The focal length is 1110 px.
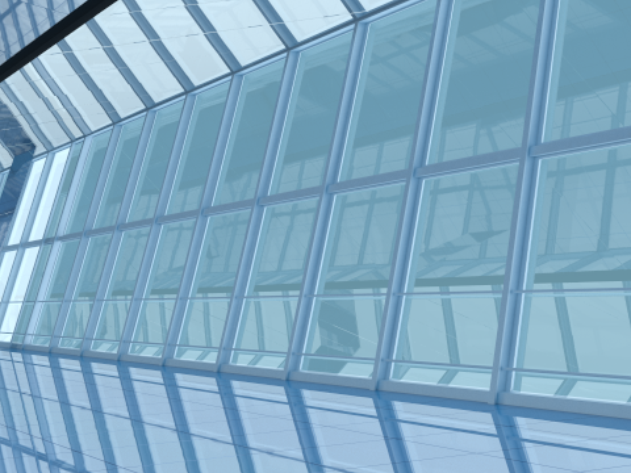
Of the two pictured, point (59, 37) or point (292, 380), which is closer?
point (59, 37)

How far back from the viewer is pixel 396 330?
1255 centimetres

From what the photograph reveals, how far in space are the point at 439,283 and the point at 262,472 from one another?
36322 mm

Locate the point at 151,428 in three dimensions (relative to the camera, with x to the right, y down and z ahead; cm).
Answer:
(-132, 147, 967)

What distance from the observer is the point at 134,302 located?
64.4 feet

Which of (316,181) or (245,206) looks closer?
(245,206)

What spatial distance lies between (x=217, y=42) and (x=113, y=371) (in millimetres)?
5210

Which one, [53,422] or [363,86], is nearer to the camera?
[53,422]

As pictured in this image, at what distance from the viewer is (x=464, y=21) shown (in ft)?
156

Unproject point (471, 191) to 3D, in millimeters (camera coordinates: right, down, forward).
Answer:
(6124, -1855, 45300)

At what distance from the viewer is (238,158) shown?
39100 millimetres

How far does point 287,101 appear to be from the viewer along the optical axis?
54.6 feet

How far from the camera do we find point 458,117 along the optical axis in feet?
150

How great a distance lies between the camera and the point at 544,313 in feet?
154

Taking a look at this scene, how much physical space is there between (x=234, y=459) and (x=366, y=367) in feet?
107

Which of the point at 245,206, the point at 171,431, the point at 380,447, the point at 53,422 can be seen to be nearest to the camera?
the point at 380,447

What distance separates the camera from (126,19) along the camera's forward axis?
10.9m

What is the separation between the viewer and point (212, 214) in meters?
17.9

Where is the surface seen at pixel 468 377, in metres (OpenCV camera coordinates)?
(5.57, 4.85, 44.04)

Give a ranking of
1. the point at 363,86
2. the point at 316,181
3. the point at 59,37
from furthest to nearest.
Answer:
the point at 363,86 > the point at 316,181 > the point at 59,37

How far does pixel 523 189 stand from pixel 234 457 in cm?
443

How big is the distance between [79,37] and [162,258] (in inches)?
1028

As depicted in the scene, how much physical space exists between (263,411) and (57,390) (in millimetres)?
3952
